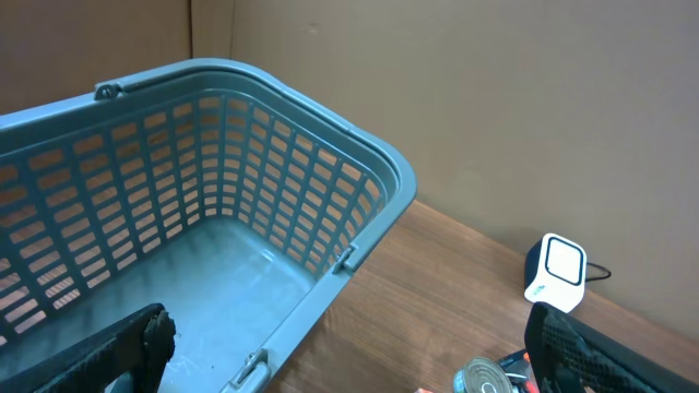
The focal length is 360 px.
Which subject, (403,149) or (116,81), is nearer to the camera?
(116,81)

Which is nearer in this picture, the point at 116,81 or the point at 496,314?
the point at 116,81

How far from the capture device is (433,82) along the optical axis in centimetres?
65.4

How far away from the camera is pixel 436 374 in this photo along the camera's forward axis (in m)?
0.514

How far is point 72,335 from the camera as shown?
1.308ft

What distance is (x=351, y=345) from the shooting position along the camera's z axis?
51.3cm

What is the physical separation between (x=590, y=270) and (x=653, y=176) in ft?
0.770

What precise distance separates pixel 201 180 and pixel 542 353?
0.490 meters

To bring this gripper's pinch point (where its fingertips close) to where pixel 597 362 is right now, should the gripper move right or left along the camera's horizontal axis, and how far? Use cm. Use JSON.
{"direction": "right", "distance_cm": 4.9}

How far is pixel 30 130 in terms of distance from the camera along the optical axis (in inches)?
11.45

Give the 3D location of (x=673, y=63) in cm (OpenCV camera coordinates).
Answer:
(46.3, -19.1, 50.3)

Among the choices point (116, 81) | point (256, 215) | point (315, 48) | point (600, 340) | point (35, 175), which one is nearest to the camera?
point (600, 340)

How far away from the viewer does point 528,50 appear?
22.29 inches

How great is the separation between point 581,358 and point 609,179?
69.1cm

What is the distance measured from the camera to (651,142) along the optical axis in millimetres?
566

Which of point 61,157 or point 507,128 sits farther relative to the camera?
point 507,128

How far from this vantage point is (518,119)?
2.069ft

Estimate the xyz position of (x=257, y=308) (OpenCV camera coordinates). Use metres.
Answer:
(-0.127, 0.152, 0.484)

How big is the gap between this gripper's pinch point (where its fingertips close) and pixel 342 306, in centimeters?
47.9

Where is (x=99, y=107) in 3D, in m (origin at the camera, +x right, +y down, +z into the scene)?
(-0.235, -0.085, 0.330)

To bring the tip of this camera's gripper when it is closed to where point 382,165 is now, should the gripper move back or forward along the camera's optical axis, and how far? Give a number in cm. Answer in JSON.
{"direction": "forward", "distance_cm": 28.8}

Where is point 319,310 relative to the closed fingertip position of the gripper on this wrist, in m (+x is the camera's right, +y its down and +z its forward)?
(-0.019, 0.042, 0.143)

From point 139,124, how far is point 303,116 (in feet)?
0.575

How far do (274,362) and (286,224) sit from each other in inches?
13.05

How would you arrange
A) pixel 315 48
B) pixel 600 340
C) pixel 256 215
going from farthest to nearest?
pixel 315 48
pixel 256 215
pixel 600 340

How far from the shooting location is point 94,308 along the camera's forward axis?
423 millimetres

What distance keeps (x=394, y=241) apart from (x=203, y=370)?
0.392m
